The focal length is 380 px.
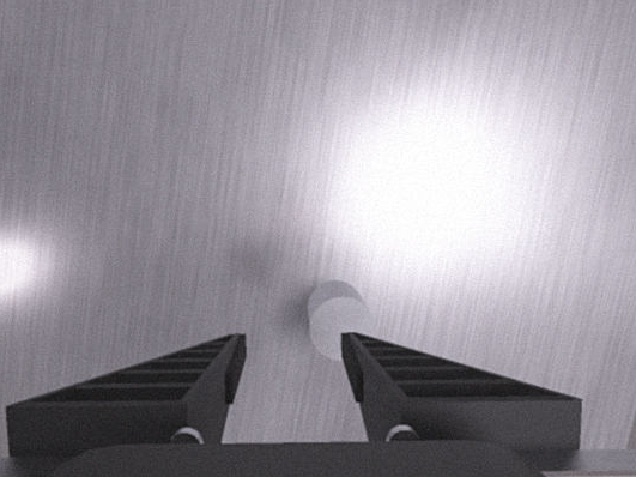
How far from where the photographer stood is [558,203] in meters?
0.18

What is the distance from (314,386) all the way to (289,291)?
4.9cm

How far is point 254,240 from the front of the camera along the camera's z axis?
17.9 centimetres

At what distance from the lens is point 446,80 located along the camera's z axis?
17.5cm

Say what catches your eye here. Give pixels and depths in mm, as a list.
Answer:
- cap (337, 317): 155 mm

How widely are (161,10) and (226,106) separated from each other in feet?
0.17

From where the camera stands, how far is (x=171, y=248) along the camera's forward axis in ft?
0.58

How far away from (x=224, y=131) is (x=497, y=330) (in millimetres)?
160

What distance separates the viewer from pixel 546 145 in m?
0.18

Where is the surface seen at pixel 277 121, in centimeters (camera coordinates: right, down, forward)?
(-1.9, -5.4, 17.3)

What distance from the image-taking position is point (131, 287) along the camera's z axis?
179 millimetres

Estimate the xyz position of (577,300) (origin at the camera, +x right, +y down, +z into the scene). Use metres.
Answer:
(0.123, 0.029, 0.191)

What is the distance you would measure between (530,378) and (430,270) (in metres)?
0.07

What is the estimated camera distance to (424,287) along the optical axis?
186 millimetres

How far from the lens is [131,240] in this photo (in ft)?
0.58
